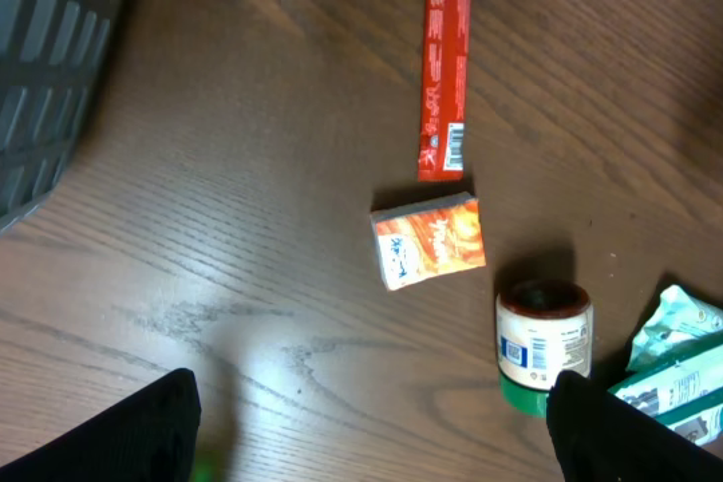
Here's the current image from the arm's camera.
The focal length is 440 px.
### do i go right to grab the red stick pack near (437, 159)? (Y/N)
Y

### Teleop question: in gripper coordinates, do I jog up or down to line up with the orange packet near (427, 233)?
down

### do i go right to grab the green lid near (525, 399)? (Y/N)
Y

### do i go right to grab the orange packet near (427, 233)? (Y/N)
Y

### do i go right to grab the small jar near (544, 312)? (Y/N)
Y

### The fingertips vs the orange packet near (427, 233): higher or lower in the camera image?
lower

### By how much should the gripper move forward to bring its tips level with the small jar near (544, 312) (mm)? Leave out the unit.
176

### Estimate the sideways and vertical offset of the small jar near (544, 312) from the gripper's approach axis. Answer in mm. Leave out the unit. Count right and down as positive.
120, 103

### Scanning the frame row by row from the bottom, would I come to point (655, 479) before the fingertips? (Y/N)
Y

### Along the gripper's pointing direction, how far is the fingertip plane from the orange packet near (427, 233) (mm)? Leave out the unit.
195

